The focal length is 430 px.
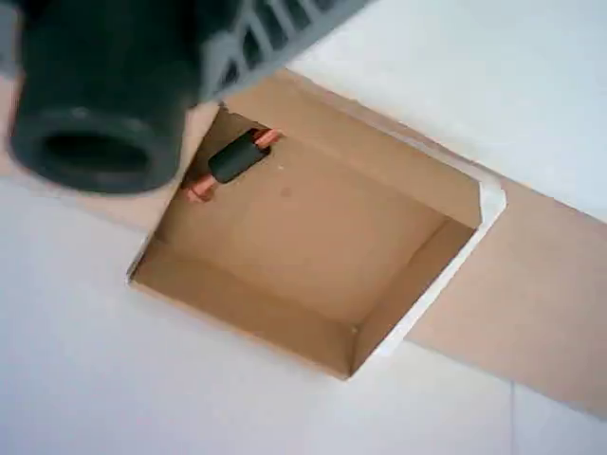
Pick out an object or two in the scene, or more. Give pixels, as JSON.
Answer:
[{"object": "sleeve", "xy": [239, 157]}]

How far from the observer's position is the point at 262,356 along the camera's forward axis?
45.9 cm
